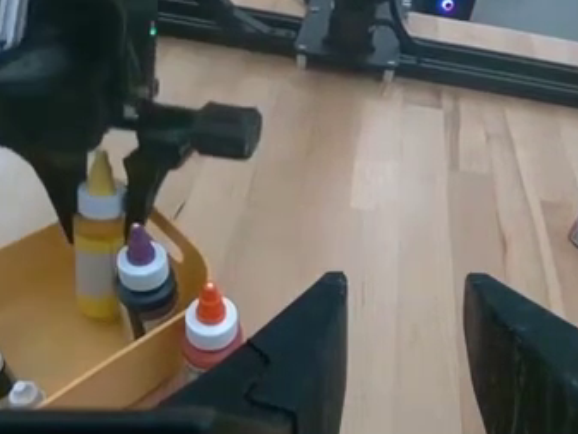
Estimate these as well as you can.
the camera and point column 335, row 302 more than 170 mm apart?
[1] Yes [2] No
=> [2]
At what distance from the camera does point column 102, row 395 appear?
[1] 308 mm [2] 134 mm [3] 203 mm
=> [1]
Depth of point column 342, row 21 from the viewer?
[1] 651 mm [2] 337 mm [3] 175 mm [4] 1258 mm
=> [1]
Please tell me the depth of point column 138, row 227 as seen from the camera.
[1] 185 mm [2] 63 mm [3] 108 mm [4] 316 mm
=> [4]
